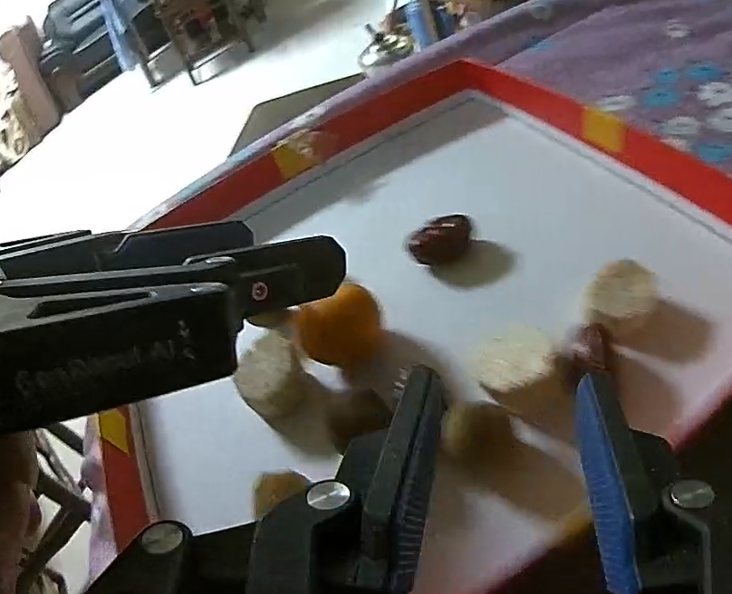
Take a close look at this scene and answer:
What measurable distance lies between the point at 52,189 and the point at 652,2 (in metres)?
3.198

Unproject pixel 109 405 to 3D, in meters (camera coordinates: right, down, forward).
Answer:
(-0.050, 0.021, 0.098)

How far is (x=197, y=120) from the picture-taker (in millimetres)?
2507

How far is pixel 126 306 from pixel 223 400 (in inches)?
5.52

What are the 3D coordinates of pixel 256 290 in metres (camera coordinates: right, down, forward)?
(-0.029, -0.001, 0.146)

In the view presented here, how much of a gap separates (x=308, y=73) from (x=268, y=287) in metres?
2.441

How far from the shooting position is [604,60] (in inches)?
12.62

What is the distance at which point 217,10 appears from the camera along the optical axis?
10.003ft

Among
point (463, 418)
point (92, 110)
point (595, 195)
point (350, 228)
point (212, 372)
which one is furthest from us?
point (92, 110)

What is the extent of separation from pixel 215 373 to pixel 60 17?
15.395ft

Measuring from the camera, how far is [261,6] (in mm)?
3213

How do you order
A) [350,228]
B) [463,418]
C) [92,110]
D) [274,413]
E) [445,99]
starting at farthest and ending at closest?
[92,110]
[445,99]
[350,228]
[274,413]
[463,418]

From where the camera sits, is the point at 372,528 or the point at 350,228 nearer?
the point at 372,528

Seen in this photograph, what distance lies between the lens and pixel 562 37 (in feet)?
1.180

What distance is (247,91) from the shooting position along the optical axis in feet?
8.291

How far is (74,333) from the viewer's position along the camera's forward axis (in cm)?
9.2

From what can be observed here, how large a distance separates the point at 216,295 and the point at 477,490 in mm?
105

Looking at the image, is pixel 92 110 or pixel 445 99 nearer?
pixel 445 99

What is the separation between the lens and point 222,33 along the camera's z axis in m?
3.173

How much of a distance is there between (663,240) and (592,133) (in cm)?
7.2

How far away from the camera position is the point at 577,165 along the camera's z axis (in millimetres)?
254

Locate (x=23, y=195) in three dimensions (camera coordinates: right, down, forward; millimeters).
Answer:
(-2201, -557, 2998)

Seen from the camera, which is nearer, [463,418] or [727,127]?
[463,418]
